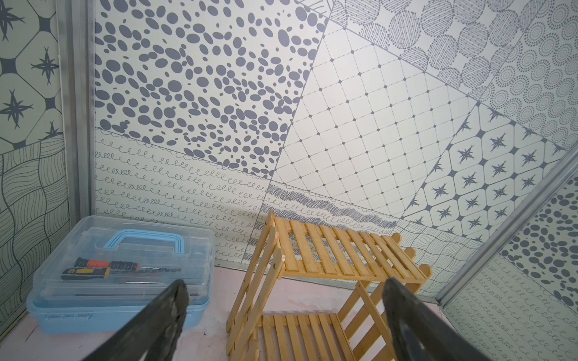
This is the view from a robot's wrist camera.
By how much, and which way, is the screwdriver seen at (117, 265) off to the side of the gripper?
Left 308 millimeters.

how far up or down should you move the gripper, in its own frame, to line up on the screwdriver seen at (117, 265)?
Down 217 millimeters.

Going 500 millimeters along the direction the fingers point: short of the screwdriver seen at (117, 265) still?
No.

